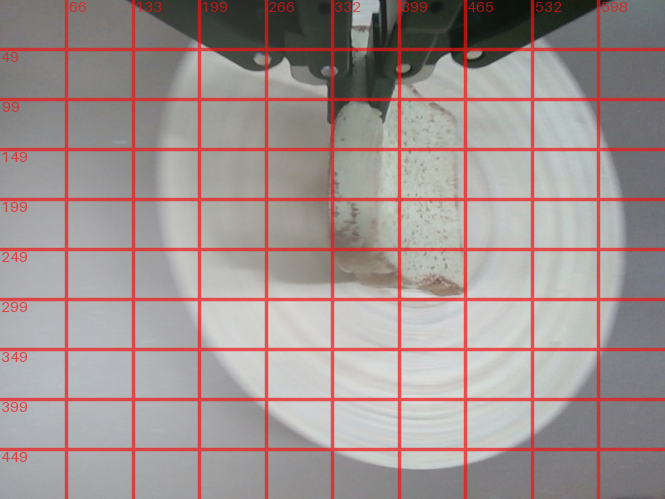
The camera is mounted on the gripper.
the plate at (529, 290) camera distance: 10.7 inches
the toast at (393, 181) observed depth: 6.3 inches
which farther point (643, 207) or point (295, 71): point (643, 207)
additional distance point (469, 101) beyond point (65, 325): 3.3 inches
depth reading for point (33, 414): 7.4 inches
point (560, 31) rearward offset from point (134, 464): 6.2 inches
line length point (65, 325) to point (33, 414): 1.7 inches
